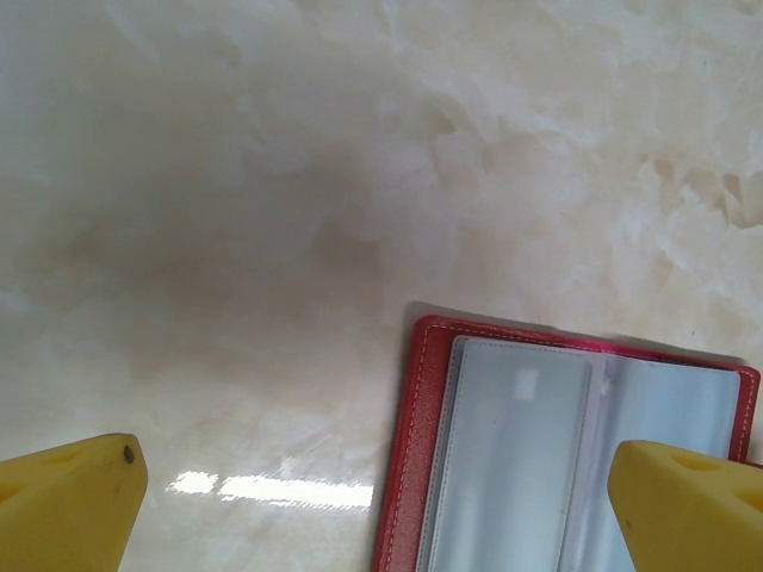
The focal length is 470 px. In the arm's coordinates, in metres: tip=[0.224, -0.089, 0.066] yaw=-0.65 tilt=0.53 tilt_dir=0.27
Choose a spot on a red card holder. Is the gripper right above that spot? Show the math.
Red card holder: pixel (403, 509)
Going straight down, the gripper lands at: (318, 392)
Error right in the picture: about 0.028 m
Error up in the picture: about -0.042 m
Picture right, in the arm's axes = (cos(yaw), sin(yaw)) = (cos(-0.65), sin(-0.65)) = (0.796, -0.605)
Picture up, in the arm's axes = (-sin(yaw), cos(yaw)) = (0.605, 0.796)
Move = error right * picture right + error up * picture up = 0.028 * (0.796, -0.605) + (-0.042) * (0.605, 0.796) = (-0.003, -0.050) m
New position = tip + move = (0.224, -0.089) + (-0.003, -0.050) = (0.221, -0.139) m
Length of the move = sqrt((-0.003)^2 + (-0.050)^2) = 0.050 m
Lined up (within 0.02 m)? 0.050 >= 0.02, so no
